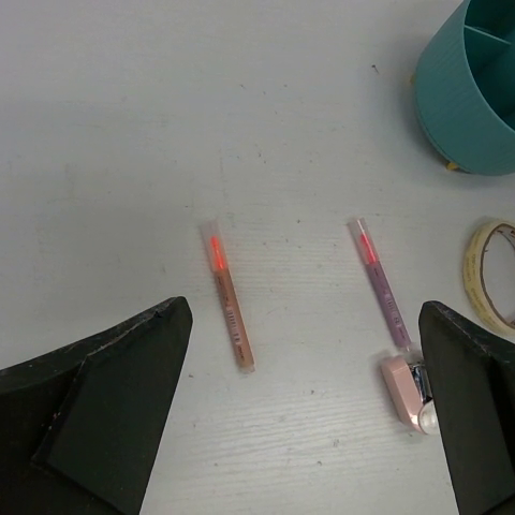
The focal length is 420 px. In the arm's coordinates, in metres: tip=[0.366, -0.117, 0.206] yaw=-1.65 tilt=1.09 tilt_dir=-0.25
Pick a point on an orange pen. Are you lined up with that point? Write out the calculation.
Orange pen: pixel (210, 230)
Where the gripper would land if it went straight down: (237, 324)
Error right in the picture: about -0.024 m
Error up in the picture: about 0.072 m
Picture right, in the arm's axes = (cos(yaw), sin(yaw)) = (cos(-1.65), sin(-1.65)) = (-0.079, -0.997)
Picture up, in the arm's axes = (-sin(yaw), cos(yaw)) = (0.997, -0.079)
Move = error right * picture right + error up * picture up = -0.024 * (-0.079, -0.997) + 0.072 * (0.997, -0.079) = (0.074, 0.018) m
Target = tip + move = (0.366, -0.117) + (0.074, 0.018) = (0.440, -0.099) m
Length of the move = sqrt(0.074^2 + 0.018^2) = 0.076 m
Lined up (within 0.02 m)? 0.076 >= 0.02, so no
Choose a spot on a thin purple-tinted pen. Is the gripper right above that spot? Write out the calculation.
Thin purple-tinted pen: pixel (358, 227)
Where the gripper would land if it went straight down: (237, 324)
Error right in the picture: about 0.100 m
Error up in the picture: about 0.083 m
Picture right, in the arm's axes = (cos(yaw), sin(yaw)) = (cos(-1.65), sin(-1.65)) = (-0.079, -0.997)
Picture up, in the arm's axes = (-sin(yaw), cos(yaw)) = (0.997, -0.079)
Move = error right * picture right + error up * picture up = 0.100 * (-0.079, -0.997) + 0.083 * (0.997, -0.079) = (0.075, -0.106) m
Target = tip + move = (0.366, -0.117) + (0.075, -0.106) = (0.441, -0.223) m
Length of the move = sqrt(0.075^2 + (-0.106)^2) = 0.130 m
Lined up (within 0.02 m)? 0.130 >= 0.02, so no
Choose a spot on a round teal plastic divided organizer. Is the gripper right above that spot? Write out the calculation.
Round teal plastic divided organizer: pixel (511, 96)
Where the gripper would land if it went straight down: (237, 324)
Error right in the picture: about 0.195 m
Error up in the picture: about 0.179 m
Picture right, in the arm's axes = (cos(yaw), sin(yaw)) = (cos(-1.65), sin(-1.65)) = (-0.079, -0.997)
Picture up, in the arm's axes = (-sin(yaw), cos(yaw)) = (0.997, -0.079)
Move = error right * picture right + error up * picture up = 0.195 * (-0.079, -0.997) + 0.179 * (0.997, -0.079) = (0.163, -0.209) m
Target = tip + move = (0.366, -0.117) + (0.163, -0.209) = (0.529, -0.326) m
Length of the move = sqrt(0.163^2 + (-0.209)^2) = 0.265 m
Lined up (within 0.02 m)? 0.265 >= 0.02, so no
